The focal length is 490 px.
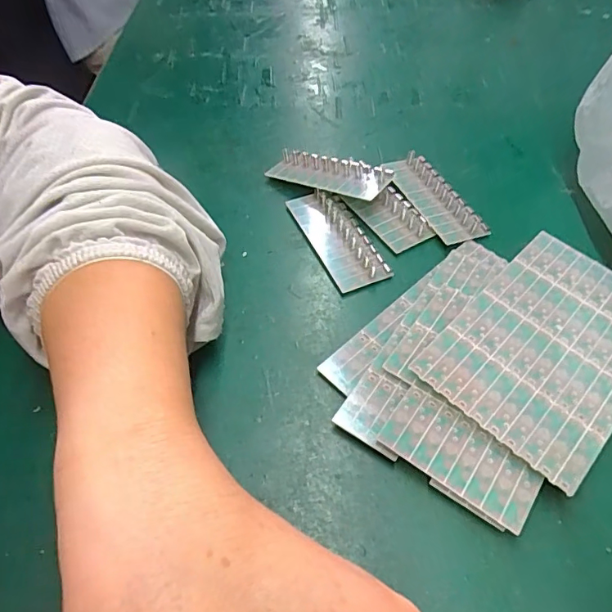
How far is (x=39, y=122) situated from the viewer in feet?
0.738

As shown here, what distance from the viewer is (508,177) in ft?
1.126

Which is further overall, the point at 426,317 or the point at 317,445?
the point at 426,317

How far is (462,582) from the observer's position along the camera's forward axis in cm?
18.7

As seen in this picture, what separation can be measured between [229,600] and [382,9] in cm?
54.3

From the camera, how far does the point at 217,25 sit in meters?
0.473

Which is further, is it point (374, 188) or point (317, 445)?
point (374, 188)

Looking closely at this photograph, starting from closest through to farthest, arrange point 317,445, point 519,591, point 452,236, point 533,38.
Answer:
1. point 519,591
2. point 317,445
3. point 452,236
4. point 533,38

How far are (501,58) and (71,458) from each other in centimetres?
46.5

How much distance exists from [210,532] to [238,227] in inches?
8.62

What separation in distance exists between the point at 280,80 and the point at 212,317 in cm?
27.2

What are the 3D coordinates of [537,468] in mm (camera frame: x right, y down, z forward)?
(94, 66, 200)

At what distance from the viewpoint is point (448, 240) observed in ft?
0.957

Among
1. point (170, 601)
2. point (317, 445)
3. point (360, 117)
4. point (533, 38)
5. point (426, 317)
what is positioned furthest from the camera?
point (533, 38)

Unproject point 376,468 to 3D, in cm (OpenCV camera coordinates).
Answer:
(3.1, 7.0, 21.4)

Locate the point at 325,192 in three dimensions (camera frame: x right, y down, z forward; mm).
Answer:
(12, -70, 307)

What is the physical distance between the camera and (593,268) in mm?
267

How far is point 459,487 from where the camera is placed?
200mm

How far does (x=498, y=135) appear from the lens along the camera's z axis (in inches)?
14.22

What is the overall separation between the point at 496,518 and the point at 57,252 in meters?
0.196

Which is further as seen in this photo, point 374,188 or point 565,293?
point 374,188

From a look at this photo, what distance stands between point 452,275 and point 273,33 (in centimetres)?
33.6

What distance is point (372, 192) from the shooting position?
307mm
